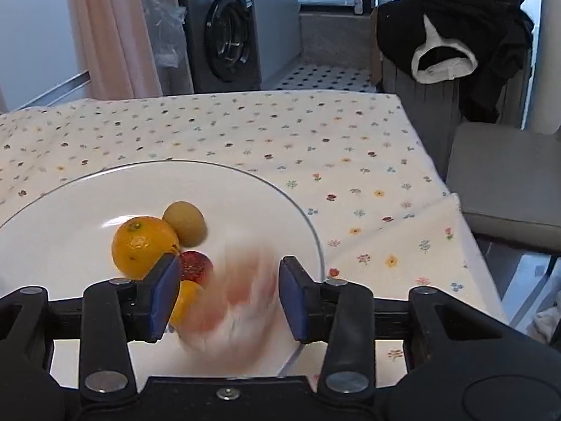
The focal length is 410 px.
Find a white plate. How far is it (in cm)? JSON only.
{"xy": [55, 245], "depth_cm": 25.5}
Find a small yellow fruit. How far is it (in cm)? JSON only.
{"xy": [187, 220], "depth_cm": 24.7}
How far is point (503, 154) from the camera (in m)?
0.83
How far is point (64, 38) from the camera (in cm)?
112.5
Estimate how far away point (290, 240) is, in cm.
21.7
